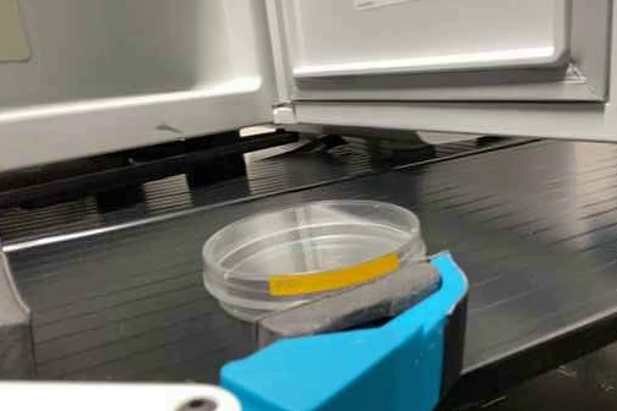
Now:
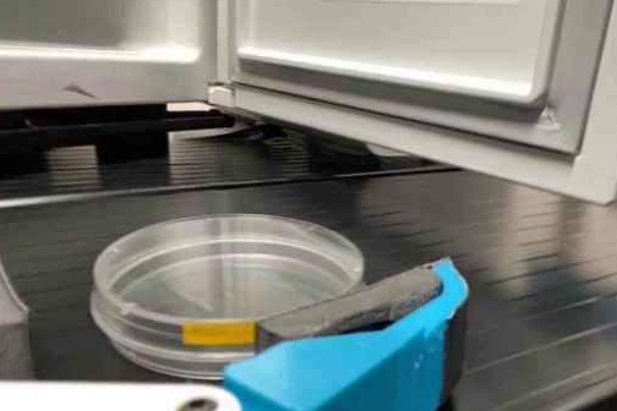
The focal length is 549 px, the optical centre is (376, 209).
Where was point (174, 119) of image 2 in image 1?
[247, 141]
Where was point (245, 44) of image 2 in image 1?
[298, 65]
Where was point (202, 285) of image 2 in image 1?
[285, 257]
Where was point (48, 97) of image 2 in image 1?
[141, 136]
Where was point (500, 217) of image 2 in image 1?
[551, 179]
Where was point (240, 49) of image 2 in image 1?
[294, 70]
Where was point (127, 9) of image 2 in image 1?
[195, 54]
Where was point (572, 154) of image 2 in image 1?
[601, 102]
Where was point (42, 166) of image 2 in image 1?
[144, 197]
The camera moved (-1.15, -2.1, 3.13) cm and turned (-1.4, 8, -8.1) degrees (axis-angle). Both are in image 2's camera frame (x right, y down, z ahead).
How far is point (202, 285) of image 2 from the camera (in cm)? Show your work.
In image 1: (285, 257)
Lens distortion: small
With the camera's turn undone = (285, 257) rotated by (1.4, -8, 8.1) degrees = (199, 226)
Shift in y = 226 - 285 = -59 px
Pixels from centre = 226 - 209 = 17 px
Depth = (focal length * move down - pixels from centre * move ahead) / shift = (549 * (-2.1) - 17 * 3.13) / (-59) = (-1152.9 - 53.21) / (-59) = -1206.11 / (-59) = 20.4 cm
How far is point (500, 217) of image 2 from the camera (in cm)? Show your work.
In image 1: (551, 179)
Lens distortion: small
With the camera's turn undone = (551, 179) rotated by (1.4, -8, 8.1) degrees = (473, 186)
Shift in y = 186 - 217 = -31 px
Pixels from centre = 186 - 209 = -23 px
Depth = (focal length * move down - pixels from centre * move ahead) / shift = (549 * (-2.1) - (-23) * 3.13) / (-31) = (-1152.9 - (-71.99)) / (-31) = -1080.91 / (-31) = 34.9 cm
